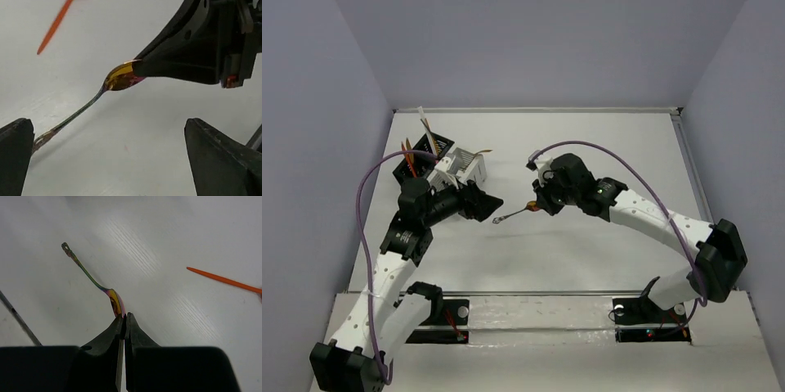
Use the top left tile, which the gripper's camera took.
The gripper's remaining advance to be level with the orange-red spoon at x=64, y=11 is 12.0 inches.
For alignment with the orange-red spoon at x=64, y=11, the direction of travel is left.
